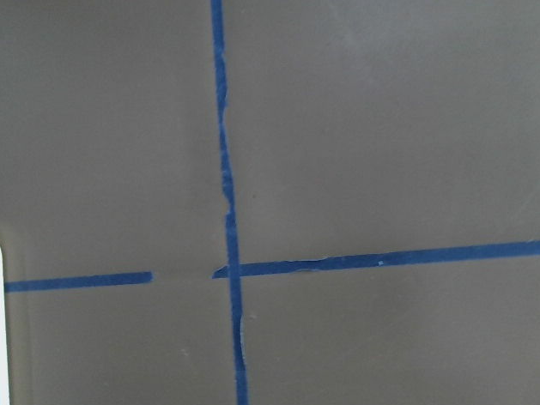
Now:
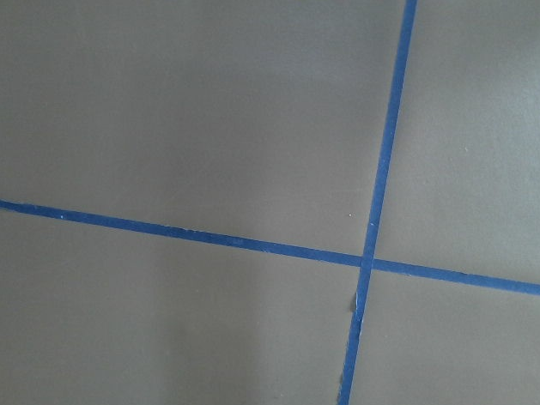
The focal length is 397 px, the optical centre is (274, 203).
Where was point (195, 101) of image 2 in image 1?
[519, 70]
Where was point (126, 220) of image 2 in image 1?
[469, 246]
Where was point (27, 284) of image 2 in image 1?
[357, 359]
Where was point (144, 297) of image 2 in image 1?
[525, 345]
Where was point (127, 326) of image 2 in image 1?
[511, 390]
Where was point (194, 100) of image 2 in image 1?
[518, 70]
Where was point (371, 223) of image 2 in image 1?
out of view
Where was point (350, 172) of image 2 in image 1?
out of view
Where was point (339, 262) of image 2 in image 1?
out of view
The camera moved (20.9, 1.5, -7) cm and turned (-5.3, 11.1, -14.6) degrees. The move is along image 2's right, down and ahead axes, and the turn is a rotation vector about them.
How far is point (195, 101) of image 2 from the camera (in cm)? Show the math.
Match in image 1: (519, 70)
Lens distortion: small
With the camera's turn undone = (519, 70) rotated by (5.3, -11.1, 14.6) degrees = (456, 97)
Disparity in x = 456 - 195 = 261 px
Pixels from centre = 456 - 274 = 182 px
Depth = (focal length · move right - pixels from centre · move ahead) / disparity = (397 · 20.9 - 182 · (-7)) / 261 = (8297.3 - (-1274)) / 261 = 9571.3 / 261 = 36.7 cm
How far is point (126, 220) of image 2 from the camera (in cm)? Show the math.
Match in image 1: (469, 246)
Lens distortion: small
With the camera's turn undone = (469, 246) rotated by (5.3, -11.1, 14.6) degrees = (369, 242)
Disparity in x = 369 - 126 = 243 px
Pixels from centre = 369 - 274 = 95 px
Depth = (focal length · move right - pixels from centre · move ahead) / disparity = (397 · 20.9 - 95 · (-7)) / 243 = (8297.3 - (-665)) / 243 = 8962.3 / 243 = 36.9 cm
